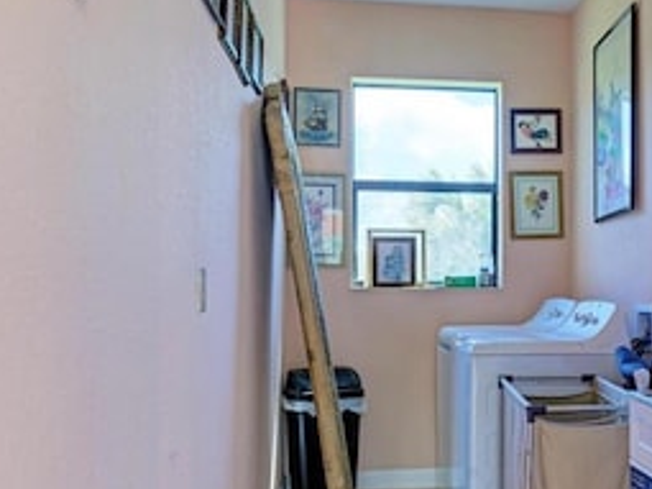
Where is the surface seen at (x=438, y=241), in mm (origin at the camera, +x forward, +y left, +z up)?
(4232, -671, 10)

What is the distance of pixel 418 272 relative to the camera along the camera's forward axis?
4193 mm

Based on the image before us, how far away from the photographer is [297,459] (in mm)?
3852

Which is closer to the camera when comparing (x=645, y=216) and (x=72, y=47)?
(x=72, y=47)

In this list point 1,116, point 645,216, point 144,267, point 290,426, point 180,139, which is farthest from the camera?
point 290,426

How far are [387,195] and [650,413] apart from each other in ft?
8.78

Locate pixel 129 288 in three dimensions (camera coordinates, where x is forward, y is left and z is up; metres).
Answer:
(1.48, 0.35, -0.09)

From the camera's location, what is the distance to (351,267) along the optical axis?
4.18 m

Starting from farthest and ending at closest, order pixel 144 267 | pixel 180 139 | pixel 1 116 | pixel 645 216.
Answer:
pixel 645 216 > pixel 180 139 > pixel 144 267 > pixel 1 116

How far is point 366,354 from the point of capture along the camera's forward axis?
4158 millimetres

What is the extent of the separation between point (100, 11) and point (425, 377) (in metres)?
3.14

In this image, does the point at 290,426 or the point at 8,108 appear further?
the point at 290,426

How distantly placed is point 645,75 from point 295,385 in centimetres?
225

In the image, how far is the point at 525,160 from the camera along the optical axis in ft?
13.6

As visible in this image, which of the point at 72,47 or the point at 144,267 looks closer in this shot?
the point at 72,47

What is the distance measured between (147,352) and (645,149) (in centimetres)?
225

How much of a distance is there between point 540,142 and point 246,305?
2146 millimetres

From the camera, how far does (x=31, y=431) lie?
106 centimetres

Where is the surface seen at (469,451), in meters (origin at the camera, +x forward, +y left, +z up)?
(2.88, -0.58, -0.84)

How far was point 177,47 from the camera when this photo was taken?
1.87 metres

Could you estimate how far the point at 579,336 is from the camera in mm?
3114

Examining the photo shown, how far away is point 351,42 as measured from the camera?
423cm

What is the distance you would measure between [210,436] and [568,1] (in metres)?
3.07
